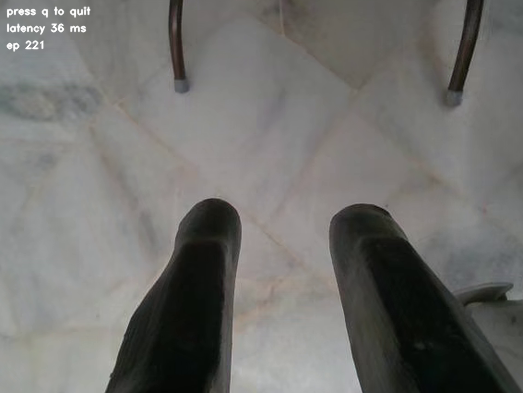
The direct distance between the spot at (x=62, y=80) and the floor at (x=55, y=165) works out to 168 mm.
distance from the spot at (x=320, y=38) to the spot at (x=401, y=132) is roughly 212 mm
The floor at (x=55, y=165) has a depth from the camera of 734 mm.
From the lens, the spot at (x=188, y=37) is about 688 mm away.
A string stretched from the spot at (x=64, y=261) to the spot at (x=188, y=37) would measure 486 mm.
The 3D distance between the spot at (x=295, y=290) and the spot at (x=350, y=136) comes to 273 mm.
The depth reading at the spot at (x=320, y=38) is 645 mm.
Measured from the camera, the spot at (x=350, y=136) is 623 mm away.
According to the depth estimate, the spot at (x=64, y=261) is 725 mm from the camera.
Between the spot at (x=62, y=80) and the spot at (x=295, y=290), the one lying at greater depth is the spot at (x=62, y=80).
